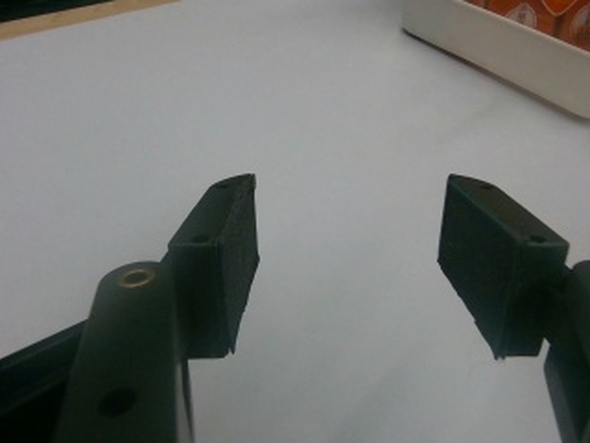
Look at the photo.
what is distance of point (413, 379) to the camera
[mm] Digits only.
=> 173
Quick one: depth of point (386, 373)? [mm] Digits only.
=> 174
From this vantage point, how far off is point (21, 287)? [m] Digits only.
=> 0.193
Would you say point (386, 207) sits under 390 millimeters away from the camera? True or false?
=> true
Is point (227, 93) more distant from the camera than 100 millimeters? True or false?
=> true
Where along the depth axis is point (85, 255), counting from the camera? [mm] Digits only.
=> 206
